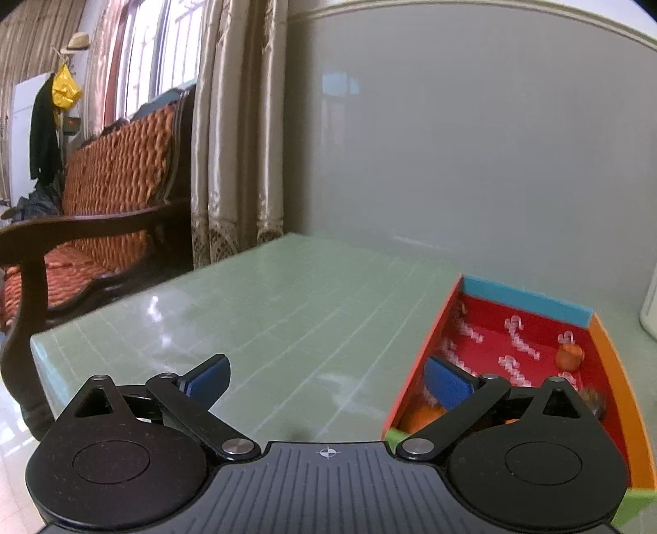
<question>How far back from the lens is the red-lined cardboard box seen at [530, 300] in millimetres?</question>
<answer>264 mm.</answer>
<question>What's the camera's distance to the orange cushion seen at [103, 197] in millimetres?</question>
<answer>About 861 mm from the camera.</answer>
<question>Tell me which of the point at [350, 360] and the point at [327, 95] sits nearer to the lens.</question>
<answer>Pretty sure it's the point at [350, 360].</answer>
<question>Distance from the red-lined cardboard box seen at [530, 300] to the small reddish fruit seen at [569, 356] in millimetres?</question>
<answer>roughly 73 mm</answer>
